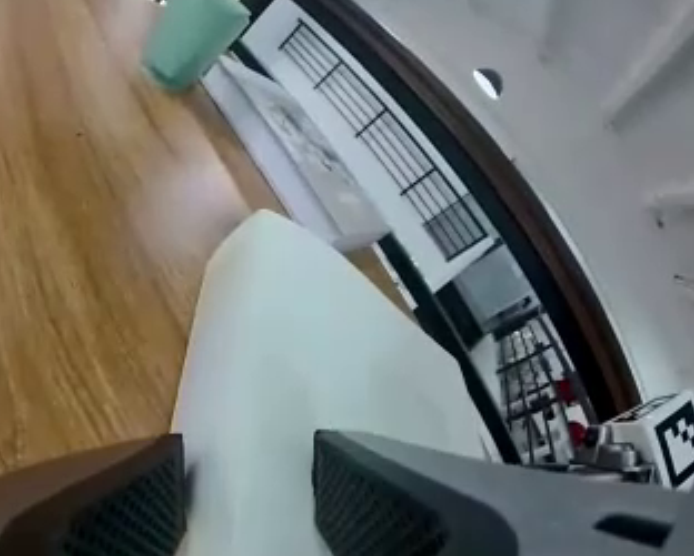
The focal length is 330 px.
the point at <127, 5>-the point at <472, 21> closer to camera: the point at <127, 5>
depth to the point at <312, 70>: 6.37 metres
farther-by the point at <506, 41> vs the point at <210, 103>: 4.59 metres
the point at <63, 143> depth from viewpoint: 0.14 metres
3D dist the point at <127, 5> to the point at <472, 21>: 6.69 metres
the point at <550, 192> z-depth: 5.54 metres
